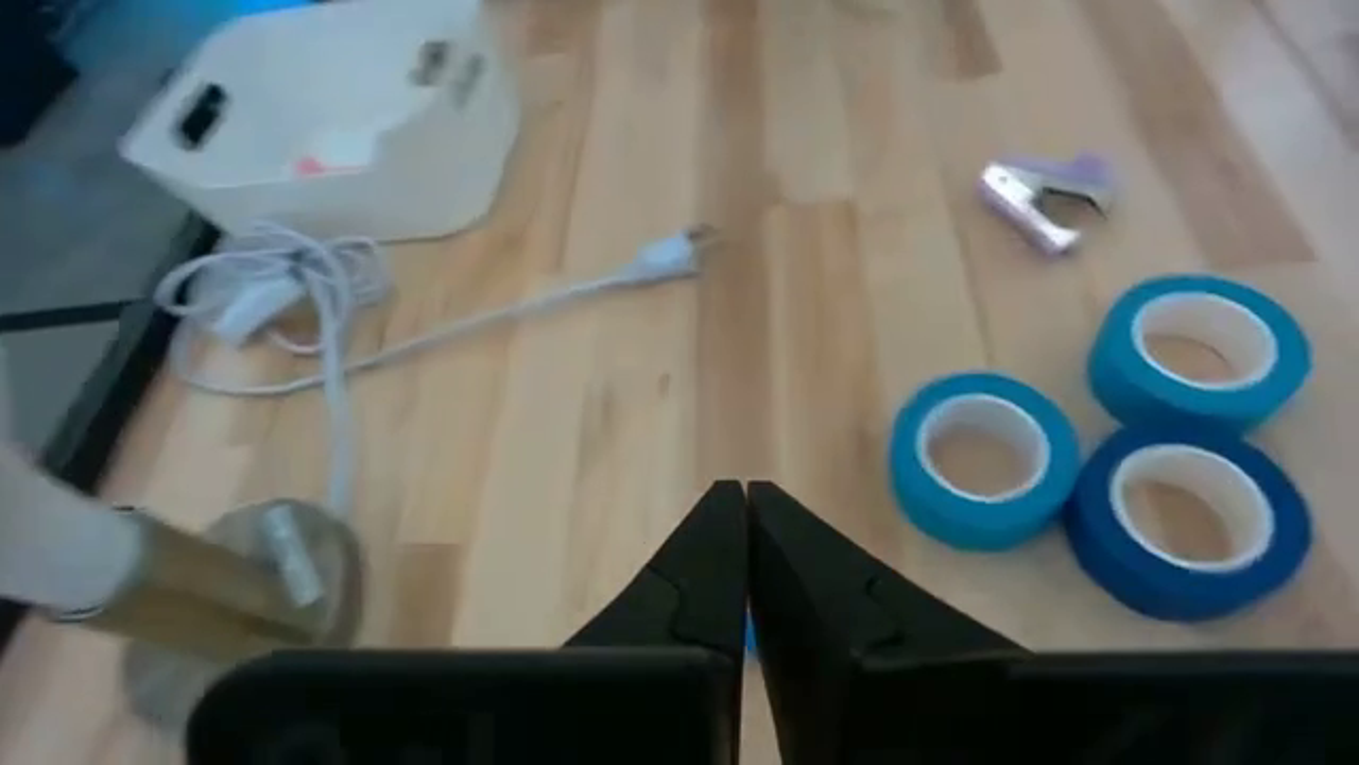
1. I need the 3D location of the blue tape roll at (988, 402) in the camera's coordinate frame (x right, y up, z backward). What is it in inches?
[4.4, -0.2, -9.8]
